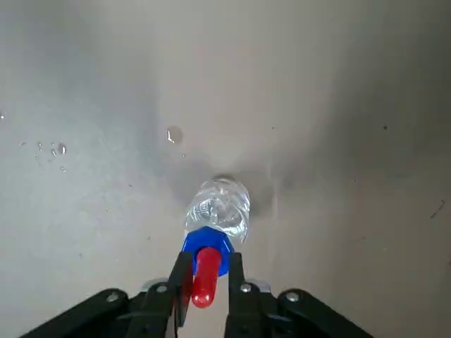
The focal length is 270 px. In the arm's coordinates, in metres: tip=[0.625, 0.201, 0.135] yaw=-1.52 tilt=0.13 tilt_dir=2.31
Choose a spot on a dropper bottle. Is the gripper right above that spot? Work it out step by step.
Dropper bottle: pixel (215, 208)
Going straight down, the gripper lands at: (211, 265)
Offset right in the image ~ -0.007 m
Offset up in the image ~ 0.012 m
Image right, in the arm's axes = (cos(yaw), sin(yaw)) = (cos(-1.52), sin(-1.52)) = (0.051, -0.999)
Image up, in the arm's axes = (-sin(yaw), cos(yaw)) = (0.999, 0.051)
Move = offset right * image right + offset up * image up = -0.007 * (0.051, -0.999) + 0.012 * (0.999, 0.051) = (0.012, 0.008) m
New position = tip + move = (0.625, 0.201) + (0.012, 0.008) = (0.637, 0.209) m
Distance to move = sqrt(0.012**2 + 0.008**2) = 0.014 m
Lined up (within 0.02 m)? 0.014 < 0.02, so yes
